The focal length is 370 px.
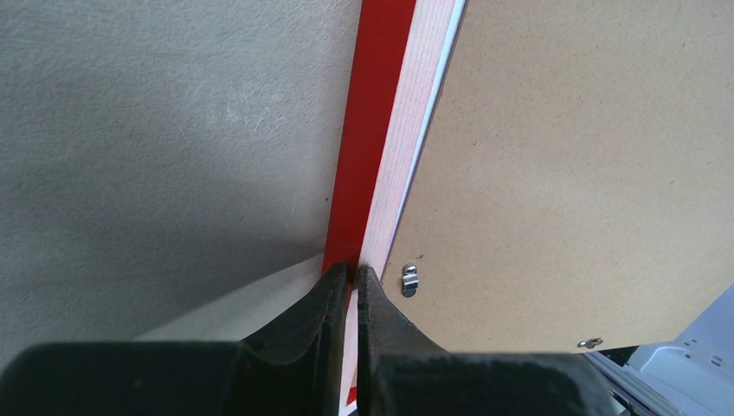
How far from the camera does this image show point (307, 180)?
5.02 inches

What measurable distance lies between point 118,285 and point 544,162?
0.599 feet

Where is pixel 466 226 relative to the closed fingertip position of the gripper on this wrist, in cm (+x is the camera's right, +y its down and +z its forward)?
(5.6, -1.7, 4.1)

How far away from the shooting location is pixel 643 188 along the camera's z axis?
0.759 ft

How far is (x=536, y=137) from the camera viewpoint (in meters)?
0.173

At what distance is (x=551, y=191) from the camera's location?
0.200m

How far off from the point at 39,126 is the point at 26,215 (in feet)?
0.067

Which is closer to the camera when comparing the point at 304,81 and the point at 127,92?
the point at 127,92

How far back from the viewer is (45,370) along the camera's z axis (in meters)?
0.031

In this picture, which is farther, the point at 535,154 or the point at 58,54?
the point at 535,154

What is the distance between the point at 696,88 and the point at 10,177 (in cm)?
28.0

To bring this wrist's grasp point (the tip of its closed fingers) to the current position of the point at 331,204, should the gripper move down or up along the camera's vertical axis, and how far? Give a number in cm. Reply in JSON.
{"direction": "up", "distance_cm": 2.7}

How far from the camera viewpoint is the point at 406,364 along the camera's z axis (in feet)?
0.106

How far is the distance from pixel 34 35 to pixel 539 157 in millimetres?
183

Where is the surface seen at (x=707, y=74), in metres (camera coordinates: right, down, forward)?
(0.177, -0.072, 0.194)

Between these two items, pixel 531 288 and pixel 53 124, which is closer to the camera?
pixel 53 124

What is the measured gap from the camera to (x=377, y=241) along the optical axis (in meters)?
0.142

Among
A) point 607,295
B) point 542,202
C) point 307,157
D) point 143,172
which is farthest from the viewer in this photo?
point 607,295

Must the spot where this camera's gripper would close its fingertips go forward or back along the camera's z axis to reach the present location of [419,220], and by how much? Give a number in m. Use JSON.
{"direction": "forward", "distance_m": 0.023}

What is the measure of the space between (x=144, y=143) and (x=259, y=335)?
2.05 inches

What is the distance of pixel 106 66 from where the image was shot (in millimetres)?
73

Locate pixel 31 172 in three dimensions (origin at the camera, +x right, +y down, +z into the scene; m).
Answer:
(-0.070, -0.008, 0.075)

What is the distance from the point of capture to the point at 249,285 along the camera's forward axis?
0.137 m

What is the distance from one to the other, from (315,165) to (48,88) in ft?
0.232

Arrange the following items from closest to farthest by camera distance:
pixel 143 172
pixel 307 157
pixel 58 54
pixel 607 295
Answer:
pixel 58 54, pixel 143 172, pixel 307 157, pixel 607 295

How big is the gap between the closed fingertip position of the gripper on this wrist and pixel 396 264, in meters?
0.041

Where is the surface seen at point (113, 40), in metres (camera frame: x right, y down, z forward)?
(-0.051, -0.034, 0.072)
